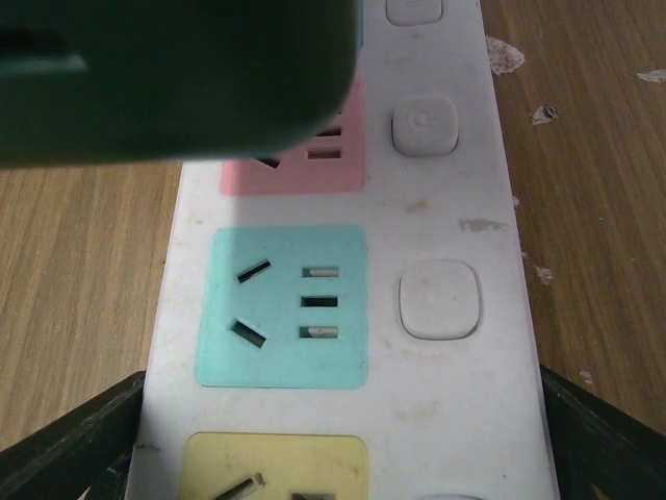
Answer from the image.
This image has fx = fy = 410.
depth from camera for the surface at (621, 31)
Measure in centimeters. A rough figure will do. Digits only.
14
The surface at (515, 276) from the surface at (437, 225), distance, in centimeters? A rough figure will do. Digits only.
2
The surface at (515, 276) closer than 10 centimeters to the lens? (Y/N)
Y.
